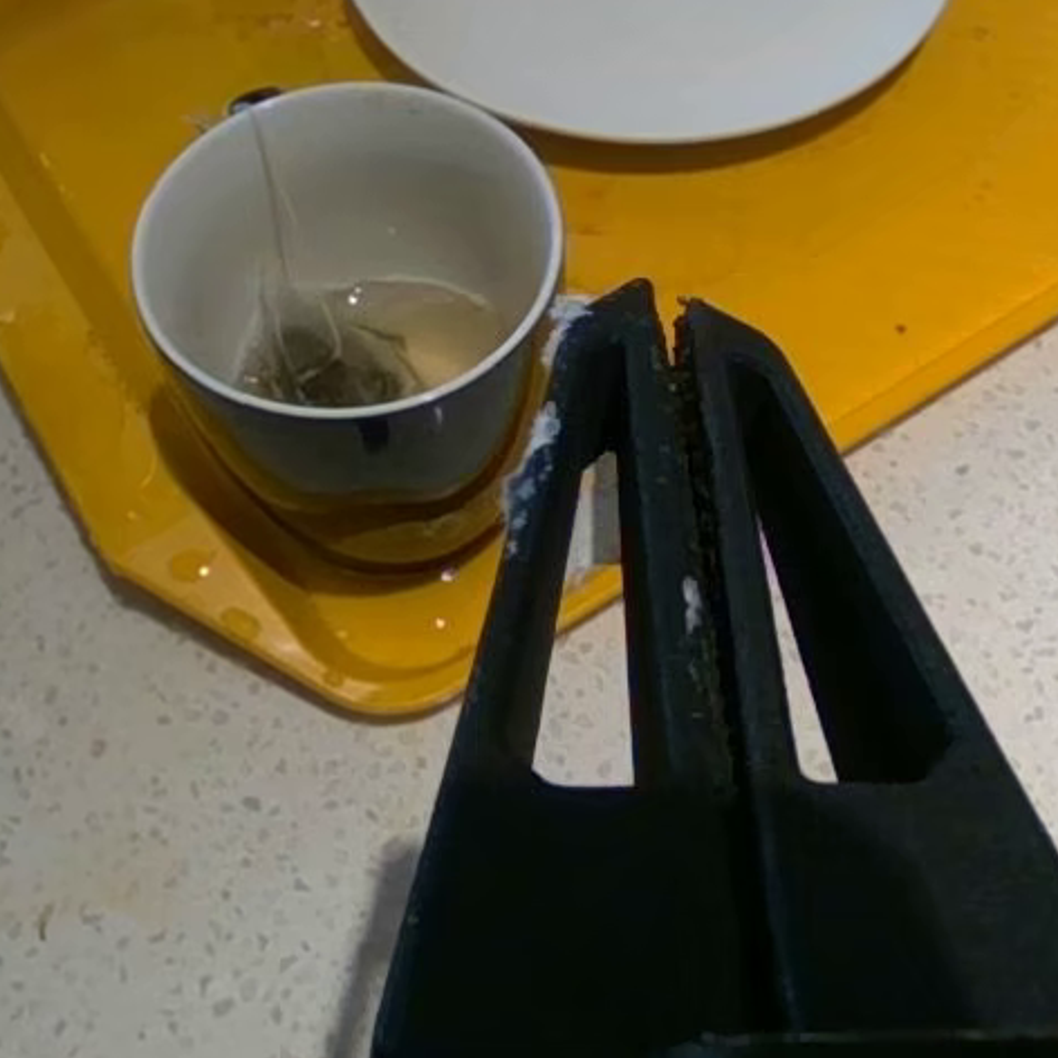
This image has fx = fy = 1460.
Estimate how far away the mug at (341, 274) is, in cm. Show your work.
Real size: about 9.9 cm
Edge pixels: (280, 515), (390, 83)
Size in pixels = sqrt((390 - 280)^2 + (515 - 83)^2) = 446 px
Distance from the camera = focal length * real size / size in pixels = 1460 * 9.9 / 446 = 32.4 cm
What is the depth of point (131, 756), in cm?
34.4
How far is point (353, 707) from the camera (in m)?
0.35
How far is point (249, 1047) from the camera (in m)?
0.31
